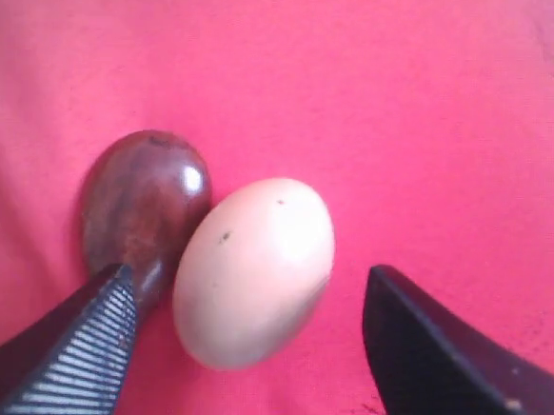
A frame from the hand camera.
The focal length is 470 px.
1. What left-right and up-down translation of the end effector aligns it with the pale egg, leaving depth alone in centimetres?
right by 0.0 cm; up by 0.8 cm
